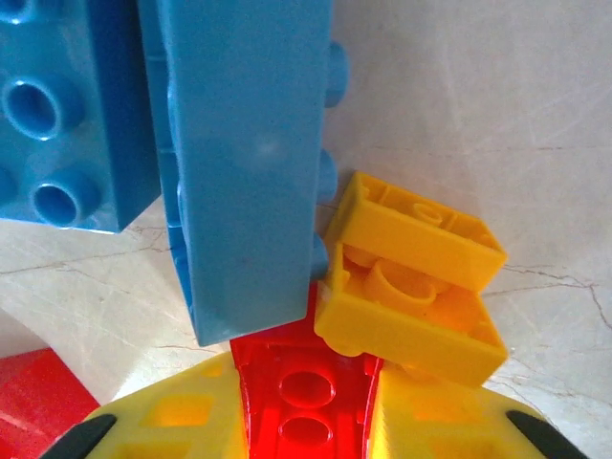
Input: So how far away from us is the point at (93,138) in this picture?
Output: 2.4in
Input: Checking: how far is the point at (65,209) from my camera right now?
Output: 2.6in
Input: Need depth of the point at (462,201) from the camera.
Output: 3.2in
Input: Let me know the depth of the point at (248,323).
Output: 2.4in
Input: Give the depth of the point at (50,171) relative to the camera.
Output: 2.5in
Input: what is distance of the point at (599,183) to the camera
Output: 3.0in
